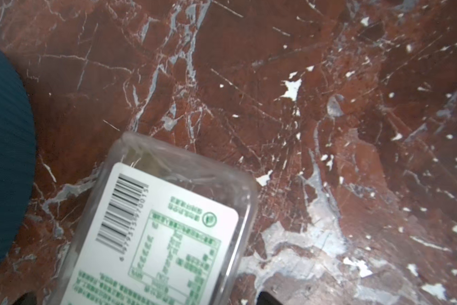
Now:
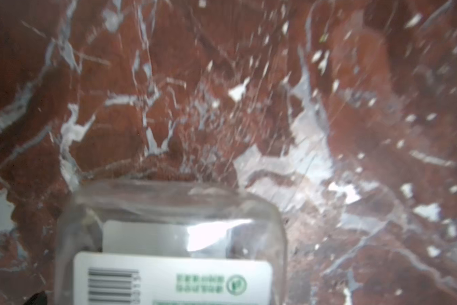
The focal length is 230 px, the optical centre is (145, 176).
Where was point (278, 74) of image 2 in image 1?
[295, 168]
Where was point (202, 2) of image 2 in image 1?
[235, 115]
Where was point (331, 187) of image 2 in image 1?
[345, 261]
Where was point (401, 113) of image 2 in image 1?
[397, 205]
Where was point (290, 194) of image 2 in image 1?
[310, 264]
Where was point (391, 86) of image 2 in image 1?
[387, 184]
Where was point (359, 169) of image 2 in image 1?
[368, 247]
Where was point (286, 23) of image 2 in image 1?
[298, 133]
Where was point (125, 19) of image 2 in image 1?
[178, 123]
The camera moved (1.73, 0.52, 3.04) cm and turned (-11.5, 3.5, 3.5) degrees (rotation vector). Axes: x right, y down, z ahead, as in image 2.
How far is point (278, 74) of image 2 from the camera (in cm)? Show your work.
Same point in image 1: (295, 168)
Lens distortion: small, but non-square pixels can throw off triangulation
Depth by eye ≈ 9.3 cm
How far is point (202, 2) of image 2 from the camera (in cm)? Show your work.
Same point in image 1: (235, 115)
Lens distortion: small, but non-square pixels can throw off triangulation
Depth by eye ≈ 9.3 cm
